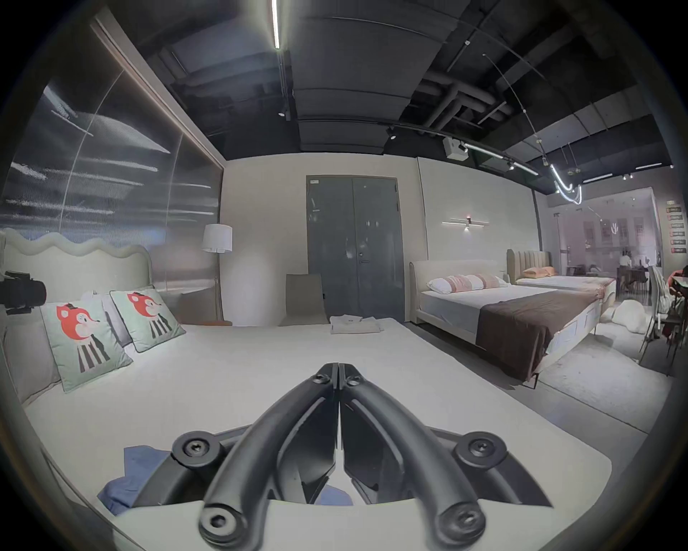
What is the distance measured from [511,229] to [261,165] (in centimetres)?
492.5

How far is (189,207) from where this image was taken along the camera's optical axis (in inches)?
73.92

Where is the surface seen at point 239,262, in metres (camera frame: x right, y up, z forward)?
(-1.534, 0.204, 2.739)

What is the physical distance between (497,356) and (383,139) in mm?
3034

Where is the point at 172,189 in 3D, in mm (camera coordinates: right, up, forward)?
(-1804, 917, 1516)

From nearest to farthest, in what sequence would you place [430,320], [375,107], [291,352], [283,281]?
[291,352] < [375,107] < [430,320] < [283,281]

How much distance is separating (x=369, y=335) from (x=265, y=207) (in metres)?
2.538

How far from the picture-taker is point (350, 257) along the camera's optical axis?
2.959 metres

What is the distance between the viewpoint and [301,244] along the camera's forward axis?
9.375ft

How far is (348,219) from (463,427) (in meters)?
2.867

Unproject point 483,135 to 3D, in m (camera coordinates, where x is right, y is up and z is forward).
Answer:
(2.886, 2.920, 2.869)

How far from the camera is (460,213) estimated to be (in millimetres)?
3127

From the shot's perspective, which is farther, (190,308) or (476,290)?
(476,290)

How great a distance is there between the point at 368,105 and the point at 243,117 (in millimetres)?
2401

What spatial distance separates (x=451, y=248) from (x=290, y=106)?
316.2 centimetres

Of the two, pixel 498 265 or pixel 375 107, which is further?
pixel 498 265

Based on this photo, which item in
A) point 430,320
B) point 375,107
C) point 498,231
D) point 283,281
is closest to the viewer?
point 375,107

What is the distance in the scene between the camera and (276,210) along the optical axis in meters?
2.795

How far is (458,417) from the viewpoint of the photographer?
36.9 centimetres

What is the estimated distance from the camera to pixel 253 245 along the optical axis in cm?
276.3

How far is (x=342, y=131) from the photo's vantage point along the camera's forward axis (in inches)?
92.37

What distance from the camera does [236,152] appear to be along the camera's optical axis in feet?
8.826

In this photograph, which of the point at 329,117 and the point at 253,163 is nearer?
the point at 329,117
